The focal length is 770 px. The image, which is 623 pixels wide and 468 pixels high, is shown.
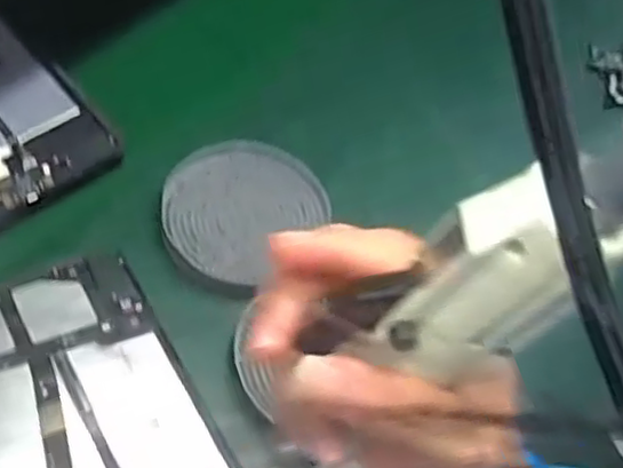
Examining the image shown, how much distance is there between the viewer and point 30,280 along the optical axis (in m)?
0.448

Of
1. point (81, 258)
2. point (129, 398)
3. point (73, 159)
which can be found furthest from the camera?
point (73, 159)

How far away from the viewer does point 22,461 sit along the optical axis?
372mm

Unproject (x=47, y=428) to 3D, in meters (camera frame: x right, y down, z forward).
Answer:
(-0.141, 0.104, 0.387)

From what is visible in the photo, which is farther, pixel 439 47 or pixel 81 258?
pixel 439 47

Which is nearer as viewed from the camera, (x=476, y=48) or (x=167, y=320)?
(x=167, y=320)

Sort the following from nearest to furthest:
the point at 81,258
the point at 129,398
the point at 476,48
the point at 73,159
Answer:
the point at 129,398 < the point at 81,258 < the point at 73,159 < the point at 476,48

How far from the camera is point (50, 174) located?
509mm

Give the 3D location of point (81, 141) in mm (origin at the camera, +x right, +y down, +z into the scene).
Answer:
(-161, -65, 527)

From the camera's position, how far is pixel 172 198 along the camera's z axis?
1.713 ft

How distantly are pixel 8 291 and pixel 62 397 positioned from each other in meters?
0.081

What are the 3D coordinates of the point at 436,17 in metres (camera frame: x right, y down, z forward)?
(0.102, -0.183, 0.715)

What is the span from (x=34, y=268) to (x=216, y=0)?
0.291m

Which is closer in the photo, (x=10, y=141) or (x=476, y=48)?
(x=10, y=141)

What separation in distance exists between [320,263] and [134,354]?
0.224 metres

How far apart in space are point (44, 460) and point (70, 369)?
5.7 cm

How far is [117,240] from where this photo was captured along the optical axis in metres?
0.485

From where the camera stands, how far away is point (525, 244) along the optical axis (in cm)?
20.7

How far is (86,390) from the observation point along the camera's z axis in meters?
0.407

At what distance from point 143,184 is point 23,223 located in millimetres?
87

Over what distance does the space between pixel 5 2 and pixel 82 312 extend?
310 millimetres

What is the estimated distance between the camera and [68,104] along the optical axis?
54.2 cm

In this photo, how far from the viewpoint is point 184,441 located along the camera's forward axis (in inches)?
15.86
